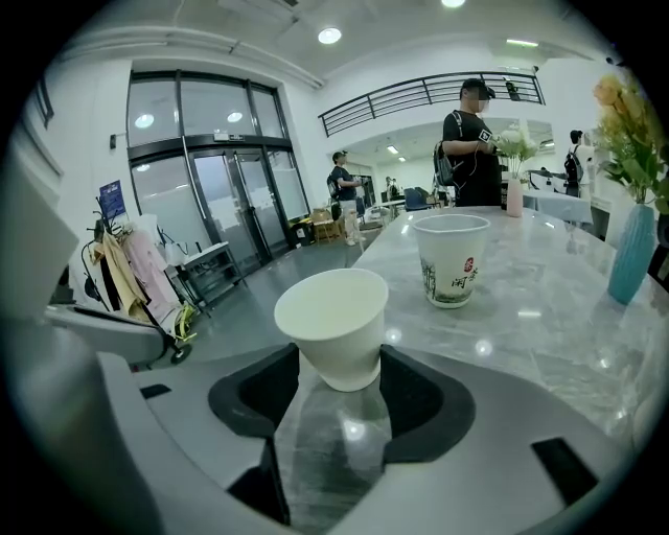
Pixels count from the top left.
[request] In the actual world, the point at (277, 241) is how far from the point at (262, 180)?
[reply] It comes to 1.39 meters.
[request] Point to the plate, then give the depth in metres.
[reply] I don't see any plate in this image.
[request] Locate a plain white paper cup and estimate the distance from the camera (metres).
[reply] (330, 324), 0.07 meters
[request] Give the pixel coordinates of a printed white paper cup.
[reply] (452, 258)
